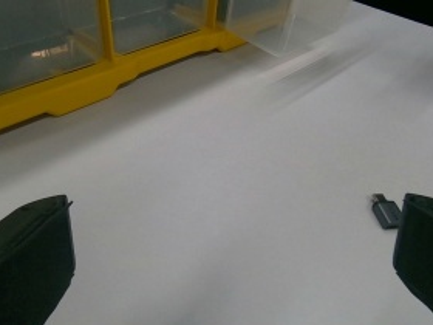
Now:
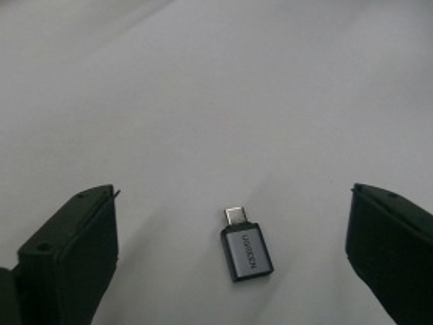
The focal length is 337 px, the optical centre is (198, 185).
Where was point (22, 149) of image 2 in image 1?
[251, 156]
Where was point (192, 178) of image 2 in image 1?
[348, 179]
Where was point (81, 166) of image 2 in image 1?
[285, 167]
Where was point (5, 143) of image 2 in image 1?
[241, 152]
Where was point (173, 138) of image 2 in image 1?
[332, 158]
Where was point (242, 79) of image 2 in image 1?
[364, 133]
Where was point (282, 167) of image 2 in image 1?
[399, 179]
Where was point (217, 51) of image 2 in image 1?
[346, 117]
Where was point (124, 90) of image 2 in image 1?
[297, 133]
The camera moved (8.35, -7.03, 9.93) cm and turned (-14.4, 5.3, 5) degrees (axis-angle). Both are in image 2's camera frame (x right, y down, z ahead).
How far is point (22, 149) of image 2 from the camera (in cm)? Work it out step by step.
Match in image 1: (251, 156)
Lens distortion: small
Without the rotation = (251, 156) rotated by (14.4, -5.3, -5) degrees = (215, 64)
Parallax in x = 215 - 22 = 193 px
Pixels from centre = 215 - 198 = 17 px
Depth = (focal length · move right - pixels from centre · move ahead) / parallax = (337 · 8.35 - 17 · 9.93) / 193 = (2813.95 - 168.81) / 193 = 2645.14 / 193 = 13.7 cm
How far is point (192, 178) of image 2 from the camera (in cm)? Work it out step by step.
Match in image 1: (348, 179)
Lens distortion: small
Without the rotation = (348, 179) rotated by (14.4, -5.3, -5) degrees = (312, 82)
Parallax in x = 312 - 192 = 120 px
Pixels from centre = 312 - 198 = 114 px
Depth = (focal length · move right - pixels from centre · move ahead) / parallax = (337 · 8.35 - 114 · 9.93) / 120 = (2813.95 - 1132.02) / 120 = 1681.93 / 120 = 14.0 cm
